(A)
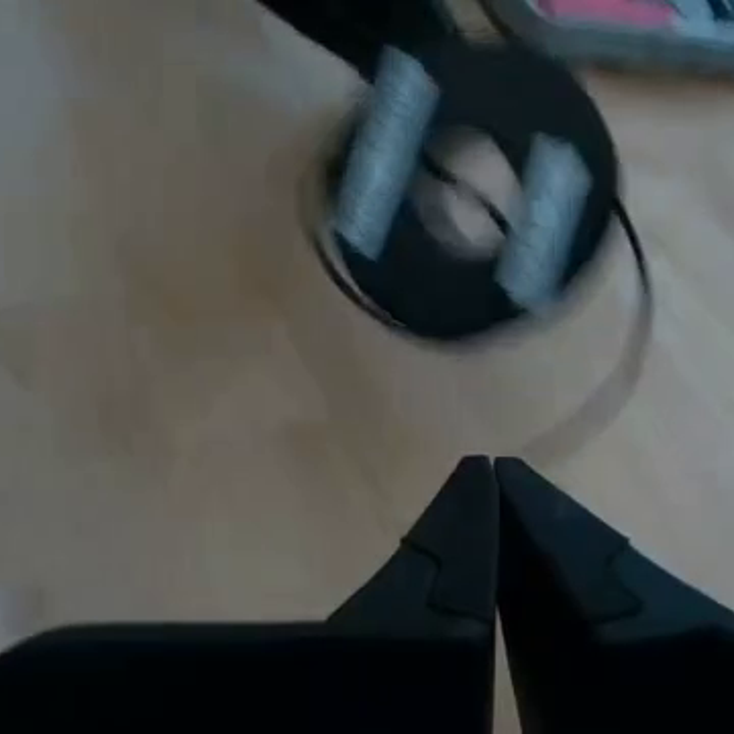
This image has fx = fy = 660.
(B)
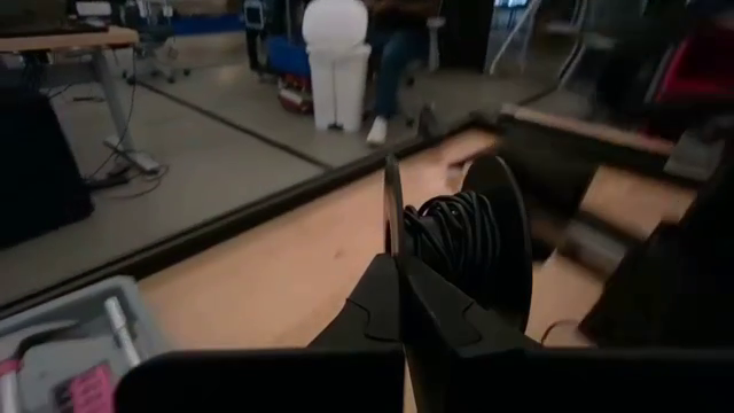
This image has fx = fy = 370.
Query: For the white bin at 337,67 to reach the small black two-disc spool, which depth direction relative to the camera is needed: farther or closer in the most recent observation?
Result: closer
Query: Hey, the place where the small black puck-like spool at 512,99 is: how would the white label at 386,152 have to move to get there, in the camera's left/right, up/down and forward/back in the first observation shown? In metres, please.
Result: right: 0.029, up: 0.013, forward: 0.002
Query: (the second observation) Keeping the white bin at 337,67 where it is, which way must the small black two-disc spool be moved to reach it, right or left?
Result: left
